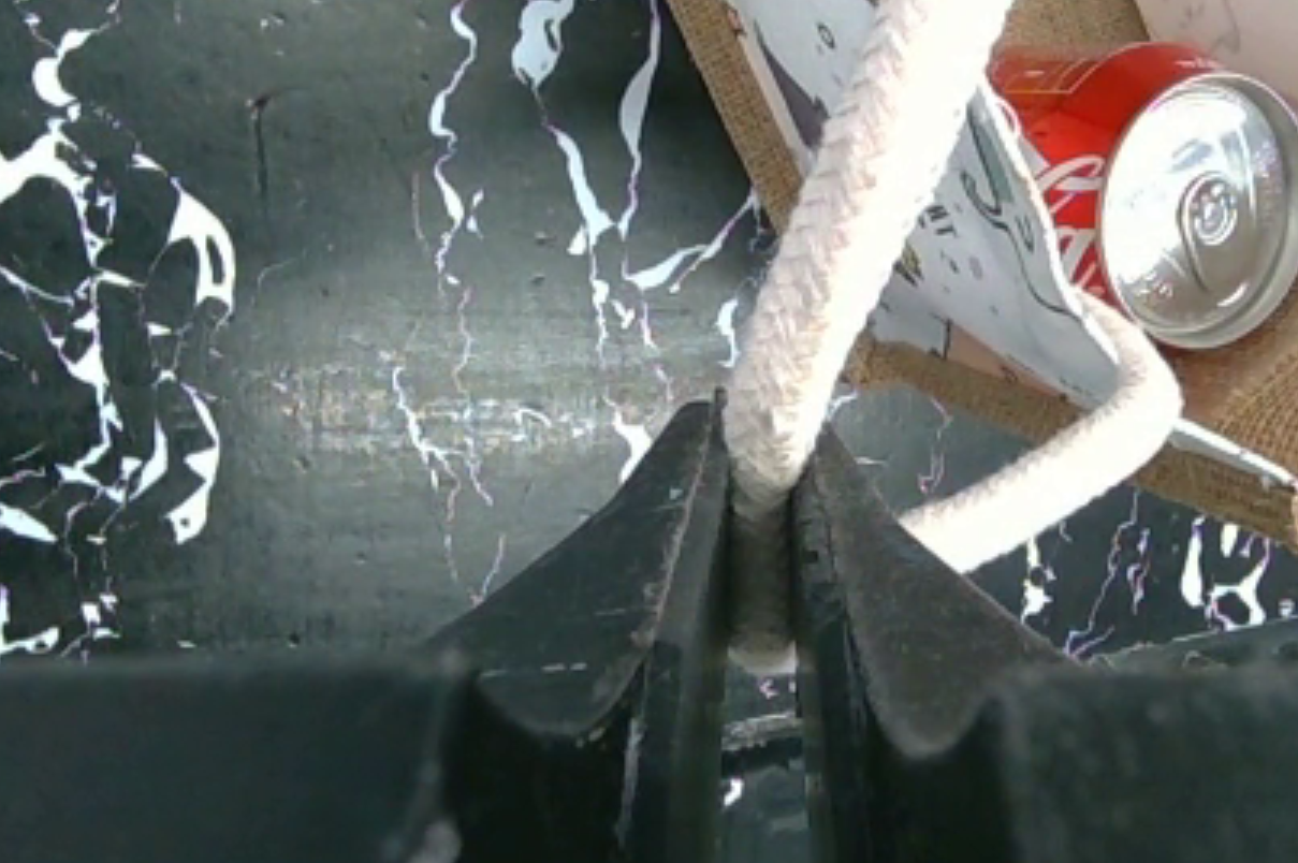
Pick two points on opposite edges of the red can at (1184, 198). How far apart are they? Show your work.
Actual size ≈ 6.0 cm
Opposite edges: (1125, 49), (1239, 337)
Apparent size = √((1239 − 1125)² + (337 − 49)²) = 310 px
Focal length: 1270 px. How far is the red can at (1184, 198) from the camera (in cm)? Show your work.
Depth = focal length × actual size / apparent size = 1270 × 6.0 / 310 = 24.6 cm
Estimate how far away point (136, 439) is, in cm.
27.5
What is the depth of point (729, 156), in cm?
32.5
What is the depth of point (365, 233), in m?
0.288
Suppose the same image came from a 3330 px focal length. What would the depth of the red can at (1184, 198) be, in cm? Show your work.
Depth = focal length × actual size / apparent size = 3330 × 6.0 / 310 = 64.5 cm
